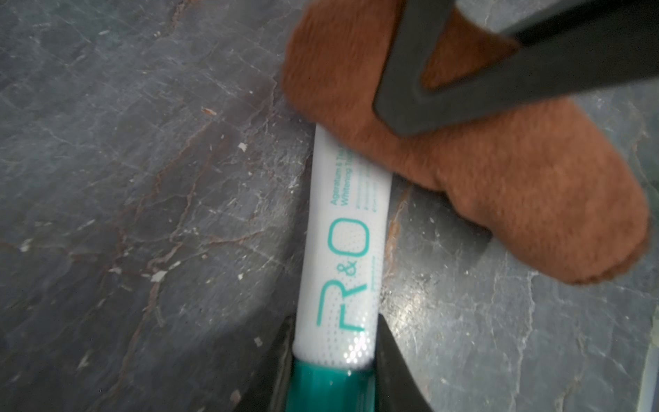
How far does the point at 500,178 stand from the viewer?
0.08 metres

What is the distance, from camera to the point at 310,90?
76 mm

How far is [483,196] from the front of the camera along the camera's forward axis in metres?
0.08

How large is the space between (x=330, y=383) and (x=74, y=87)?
161 mm

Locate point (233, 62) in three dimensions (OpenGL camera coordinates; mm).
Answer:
(-53, 75, -130)

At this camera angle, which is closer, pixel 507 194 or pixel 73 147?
pixel 507 194

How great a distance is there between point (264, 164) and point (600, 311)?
0.20 m

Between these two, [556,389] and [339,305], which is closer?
[339,305]

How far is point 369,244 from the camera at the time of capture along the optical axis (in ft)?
0.28

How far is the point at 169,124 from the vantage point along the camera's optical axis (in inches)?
4.43

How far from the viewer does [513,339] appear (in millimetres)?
117

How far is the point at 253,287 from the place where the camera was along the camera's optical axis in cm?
10.0

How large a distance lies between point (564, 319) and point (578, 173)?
0.10 meters

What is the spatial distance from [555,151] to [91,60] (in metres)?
0.20

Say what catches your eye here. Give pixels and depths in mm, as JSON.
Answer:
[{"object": "toothpaste tube", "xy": [341, 250], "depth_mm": 82}]

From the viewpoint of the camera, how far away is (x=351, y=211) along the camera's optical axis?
8.8cm

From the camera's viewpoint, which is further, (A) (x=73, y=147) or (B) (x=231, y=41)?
(B) (x=231, y=41)

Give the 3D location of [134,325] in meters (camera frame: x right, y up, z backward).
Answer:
(-0.073, -0.042, -0.088)
